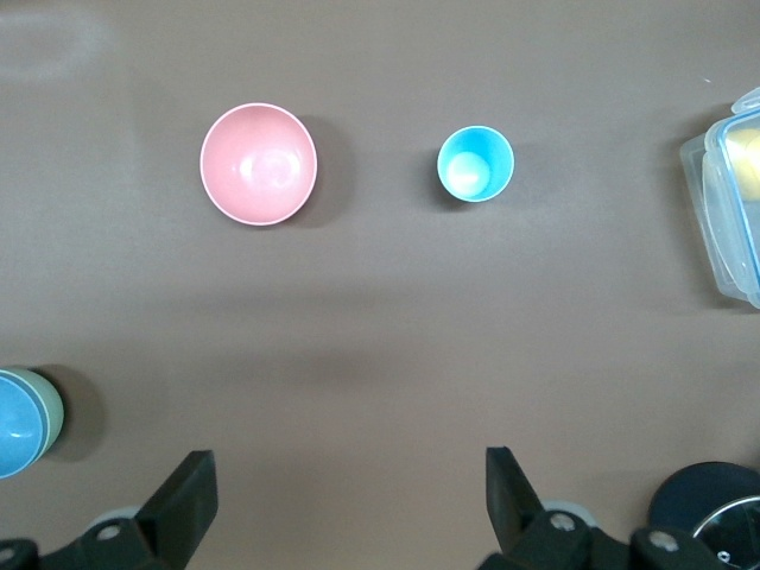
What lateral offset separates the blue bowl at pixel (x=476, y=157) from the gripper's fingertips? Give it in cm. For the blue bowl at pixel (x=476, y=157): 12.5 centimetres to the right.
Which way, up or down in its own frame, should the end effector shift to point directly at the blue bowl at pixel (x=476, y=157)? To aim directly at the blue bowl at pixel (x=476, y=157), the end effector must shift, in its own frame, up.
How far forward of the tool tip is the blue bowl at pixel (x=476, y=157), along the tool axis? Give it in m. Close to 0.397 metres.
